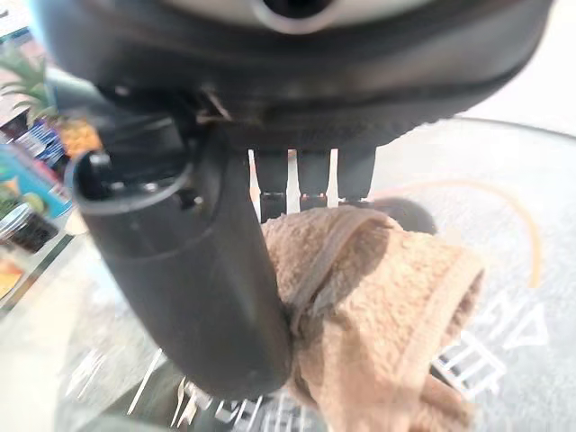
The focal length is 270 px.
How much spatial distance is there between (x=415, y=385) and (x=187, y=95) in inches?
3.12

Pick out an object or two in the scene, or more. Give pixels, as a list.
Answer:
- cloth (377, 297)

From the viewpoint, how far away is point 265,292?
0.066 metres

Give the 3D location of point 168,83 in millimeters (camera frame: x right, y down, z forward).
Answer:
(-20, -24, 46)

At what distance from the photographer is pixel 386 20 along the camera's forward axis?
0.132ft

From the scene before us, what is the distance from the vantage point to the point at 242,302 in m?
0.061

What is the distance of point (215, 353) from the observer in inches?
2.54

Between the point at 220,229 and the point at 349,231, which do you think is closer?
the point at 220,229

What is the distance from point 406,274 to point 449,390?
4.4 centimetres

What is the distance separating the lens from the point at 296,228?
9.5cm

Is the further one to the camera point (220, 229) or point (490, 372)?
point (490, 372)

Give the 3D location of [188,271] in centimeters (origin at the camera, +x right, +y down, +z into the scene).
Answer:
(-1.9, 0.9, 5.2)

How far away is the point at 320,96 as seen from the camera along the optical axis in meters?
0.050

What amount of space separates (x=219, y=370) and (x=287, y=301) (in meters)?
0.025

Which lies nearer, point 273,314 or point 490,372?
point 273,314

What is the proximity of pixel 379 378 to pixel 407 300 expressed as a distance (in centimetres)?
2.0

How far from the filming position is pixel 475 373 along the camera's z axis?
4.97 inches

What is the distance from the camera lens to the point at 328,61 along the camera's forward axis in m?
0.044
